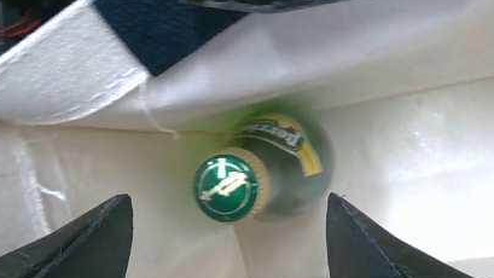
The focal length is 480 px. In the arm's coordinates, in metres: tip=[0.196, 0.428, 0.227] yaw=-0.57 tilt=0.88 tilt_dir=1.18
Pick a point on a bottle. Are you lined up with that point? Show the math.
Bottle: at (260, 185)
Going straight down, the gripper lands at: (244, 196)
Gap right in the picture ≈ 0.005 m
Gap up in the picture ≈ 0.003 m
Picture right, in the arm's axes = (cos(yaw), sin(yaw)) = (cos(-0.57), sin(-0.57)) = (0.842, -0.540)
Picture up, in the arm's axes = (-sin(yaw), cos(yaw)) = (0.540, 0.842)
Move = gap right · picture right + gap up · picture up = 0.005 · (0.842, -0.540) + 0.003 · (0.540, 0.842) = (0.006, 0.000) m
New position = tip + move = (0.196, 0.428) + (0.006, 0.000) = (0.202, 0.428) m
Distance to move = √(0.006² + 0.000²) = 0.006 m
Lined up (within 0.02 m)? 0.006 < 0.02, so yes
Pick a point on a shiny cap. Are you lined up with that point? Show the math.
Shiny cap: at (232, 180)
Going straight down, the gripper lands at: (244, 196)
Gap right in the picture ≈ -0.005 m
Gap up in the picture ≈ 0.005 m
Picture right, in the arm's axes = (cos(yaw), sin(yaw)) = (cos(-0.57), sin(-0.57)) = (0.842, -0.540)
Picture up, in the arm's axes = (-sin(yaw), cos(yaw)) = (0.540, 0.842)
Move = gap right · picture right + gap up · picture up = -0.005 · (0.842, -0.540) + 0.005 · (0.540, 0.842) = (-0.002, 0.007) m
New position = tip + move = (0.196, 0.428) + (-0.002, 0.007) = (0.194, 0.435) m
Distance to move = √((-0.002)² + 0.007²) = 0.007 m
Lined up (within 0.02 m)? 0.007 < 0.02, so yes
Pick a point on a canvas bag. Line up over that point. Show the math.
Canvas bag: at (466, 106)
Going straight down, the gripper lands at: (244, 196)
Gap right in the picture ≈ 0.113 m
Gap up in the picture ≈ 0.042 m
Picture right, in the arm's axes = (cos(yaw), sin(yaw)) = (cos(-0.57), sin(-0.57)) = (0.842, -0.540)
Picture up, in the arm's axes = (-sin(yaw), cos(yaw)) = (0.540, 0.842)
Move = gap right · picture right + gap up · picture up = 0.113 · (0.842, -0.540) + 0.042 · (0.540, 0.842) = (0.118, -0.026) m
New position = tip + move = (0.196, 0.428) + (0.118, -0.026) = (0.314, 0.402) m
Distance to move = √(0.118² + (-0.026)²) = 0.121 m
Lined up to begin with (within 0.02 m)? 0.121 ≥ 0.02, so no
